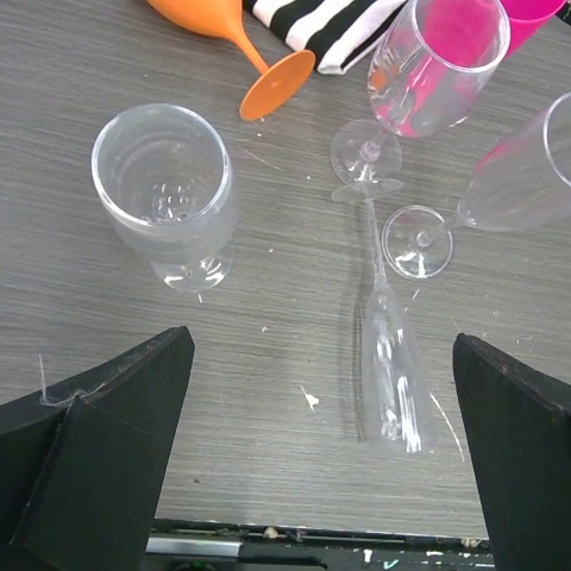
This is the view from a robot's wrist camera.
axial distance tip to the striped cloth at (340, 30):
14 inches
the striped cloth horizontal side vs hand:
right
